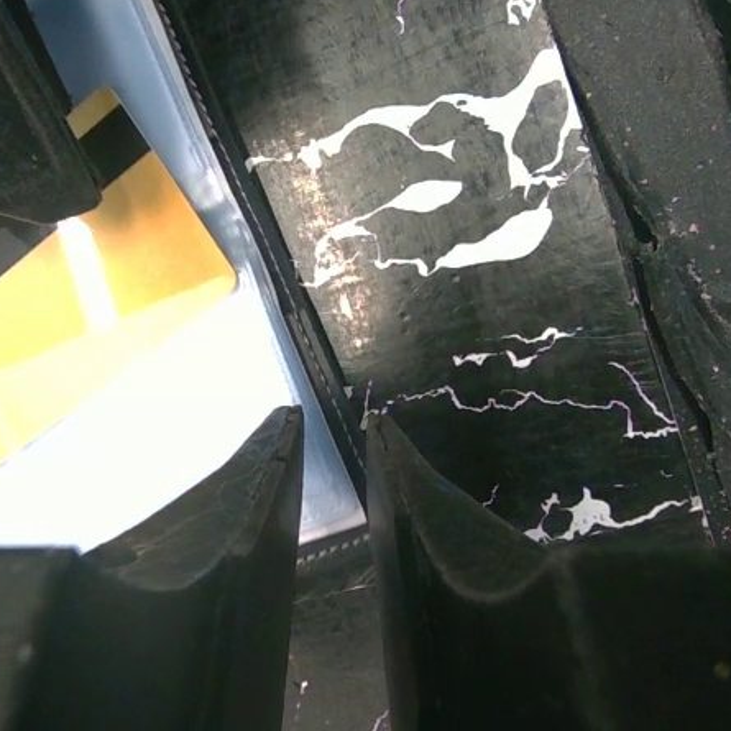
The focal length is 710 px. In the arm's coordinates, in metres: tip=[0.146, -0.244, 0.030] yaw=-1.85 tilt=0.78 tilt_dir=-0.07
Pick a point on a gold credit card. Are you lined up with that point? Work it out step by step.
Gold credit card: pixel (18, 308)
Going straight down, the gripper lands at: (344, 412)
Offset right in the picture: about -0.076 m
Offset up in the picture: about 0.023 m
Picture right, in the arm's axes = (cos(yaw), sin(yaw)) = (cos(-1.85), sin(-1.85)) = (-0.276, -0.961)
Picture up, in the arm's axes = (-sin(yaw), cos(yaw)) = (0.961, -0.276)
Move = offset right * picture right + offset up * picture up = -0.076 * (-0.276, -0.961) + 0.023 * (0.961, -0.276) = (0.043, 0.067) m
Target = tip + move = (0.146, -0.244) + (0.043, 0.067) = (0.189, -0.177) m
Length of the move = sqrt(0.043^2 + 0.067^2) = 0.080 m
Lined up (within 0.02 m)? 0.080 >= 0.02, so no
